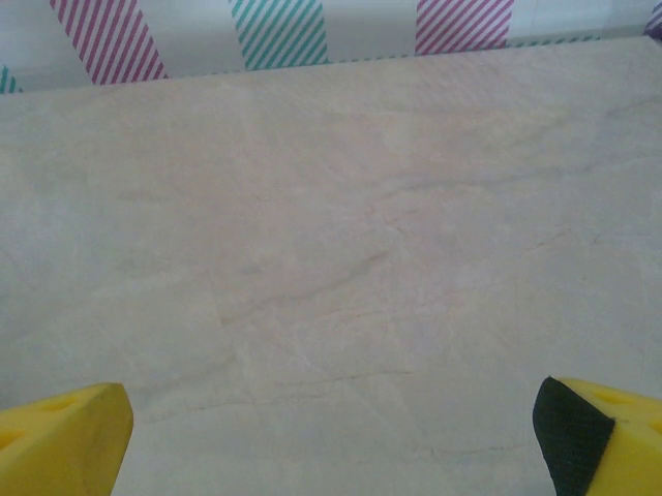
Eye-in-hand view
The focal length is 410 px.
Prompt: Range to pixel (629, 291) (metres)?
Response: Depth: 0.193 m.

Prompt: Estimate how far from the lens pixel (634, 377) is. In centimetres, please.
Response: 16.7 cm.

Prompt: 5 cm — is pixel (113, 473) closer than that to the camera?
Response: no

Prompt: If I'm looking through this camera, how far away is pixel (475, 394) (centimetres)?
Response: Pixel (475, 394) sits about 17.0 cm away.

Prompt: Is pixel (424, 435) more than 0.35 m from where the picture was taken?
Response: no

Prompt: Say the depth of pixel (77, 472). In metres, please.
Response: Close to 0.076 m.

